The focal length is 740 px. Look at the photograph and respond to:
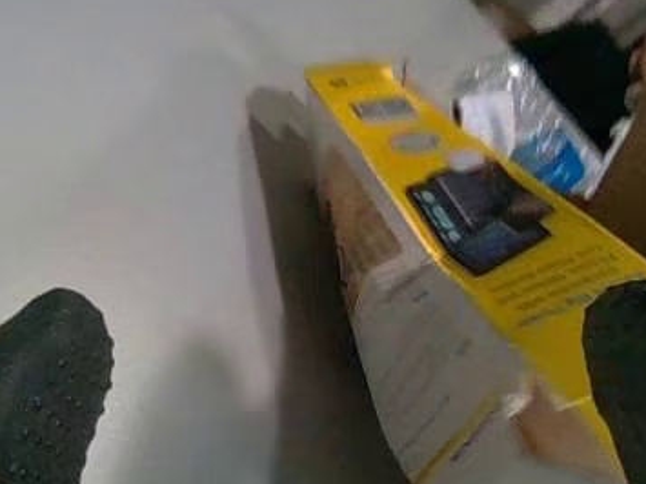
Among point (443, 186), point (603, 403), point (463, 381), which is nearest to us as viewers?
point (603, 403)

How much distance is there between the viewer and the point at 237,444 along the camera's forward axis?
144 mm

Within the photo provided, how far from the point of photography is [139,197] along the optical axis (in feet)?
0.557

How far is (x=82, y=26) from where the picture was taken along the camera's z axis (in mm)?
201

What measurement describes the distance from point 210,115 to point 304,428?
0.104 metres

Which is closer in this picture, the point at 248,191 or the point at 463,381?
the point at 463,381

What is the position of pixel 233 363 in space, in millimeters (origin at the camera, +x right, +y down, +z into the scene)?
(-20, 27, 159)

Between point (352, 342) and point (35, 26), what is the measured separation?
0.386 ft

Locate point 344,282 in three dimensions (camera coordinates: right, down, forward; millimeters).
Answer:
(6, 11, 199)

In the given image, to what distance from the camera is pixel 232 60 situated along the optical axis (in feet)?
0.859

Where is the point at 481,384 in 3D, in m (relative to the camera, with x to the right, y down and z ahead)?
(0.030, 0.027, 0.139)

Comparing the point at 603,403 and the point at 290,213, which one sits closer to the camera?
the point at 603,403

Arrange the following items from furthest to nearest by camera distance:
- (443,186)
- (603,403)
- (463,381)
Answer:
(443,186), (463,381), (603,403)

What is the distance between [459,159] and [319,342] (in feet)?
0.204

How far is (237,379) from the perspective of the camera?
15.6cm

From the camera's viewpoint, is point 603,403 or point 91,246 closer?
point 603,403

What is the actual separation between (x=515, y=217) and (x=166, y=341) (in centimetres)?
8.6

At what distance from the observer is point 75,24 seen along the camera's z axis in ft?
0.651

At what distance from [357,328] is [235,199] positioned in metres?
0.051

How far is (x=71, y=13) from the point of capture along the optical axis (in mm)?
201

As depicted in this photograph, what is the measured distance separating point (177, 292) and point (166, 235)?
0.017 metres

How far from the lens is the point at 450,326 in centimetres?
14.9

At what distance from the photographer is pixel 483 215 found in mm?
175
